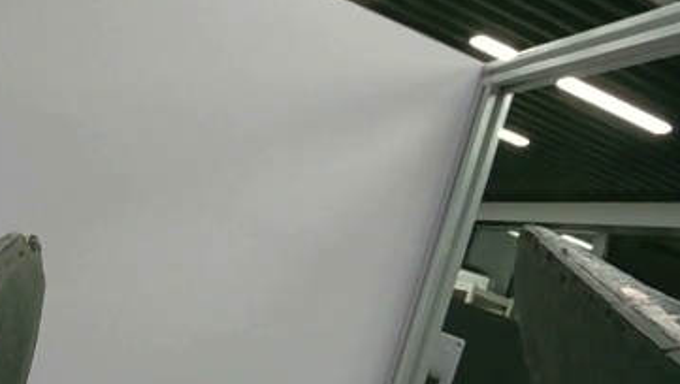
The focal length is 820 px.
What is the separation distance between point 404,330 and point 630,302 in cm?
77.0

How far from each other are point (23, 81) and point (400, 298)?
43.5cm

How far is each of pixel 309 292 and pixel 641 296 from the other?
2.397 feet

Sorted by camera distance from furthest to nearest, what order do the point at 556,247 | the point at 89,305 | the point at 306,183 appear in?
the point at 306,183 > the point at 89,305 > the point at 556,247

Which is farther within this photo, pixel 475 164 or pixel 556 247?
pixel 475 164

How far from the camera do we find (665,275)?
5028 mm

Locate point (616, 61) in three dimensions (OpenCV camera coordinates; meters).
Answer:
(0.237, -0.113, 0.712)

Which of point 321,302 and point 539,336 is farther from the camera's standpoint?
point 321,302

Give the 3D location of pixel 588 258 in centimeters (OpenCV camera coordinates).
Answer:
(3.8, 1.0, 12.8)

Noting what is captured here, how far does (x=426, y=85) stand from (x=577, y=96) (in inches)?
131.85

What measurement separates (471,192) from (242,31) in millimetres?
295

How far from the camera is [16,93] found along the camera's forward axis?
28.80 inches

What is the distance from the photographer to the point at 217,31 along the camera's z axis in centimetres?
79.4

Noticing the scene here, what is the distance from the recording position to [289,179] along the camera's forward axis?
823 millimetres

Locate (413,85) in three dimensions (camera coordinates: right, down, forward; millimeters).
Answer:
(76, -114, 869)

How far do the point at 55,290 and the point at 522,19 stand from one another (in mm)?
2859

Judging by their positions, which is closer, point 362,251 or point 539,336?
point 539,336

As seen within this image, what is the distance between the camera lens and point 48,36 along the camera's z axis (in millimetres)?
740

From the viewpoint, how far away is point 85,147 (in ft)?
2.475

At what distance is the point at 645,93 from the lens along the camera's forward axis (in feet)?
12.379

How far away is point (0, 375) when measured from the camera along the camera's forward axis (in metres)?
0.125

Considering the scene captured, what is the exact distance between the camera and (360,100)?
0.848 m

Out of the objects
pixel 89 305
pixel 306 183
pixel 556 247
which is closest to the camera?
pixel 556 247
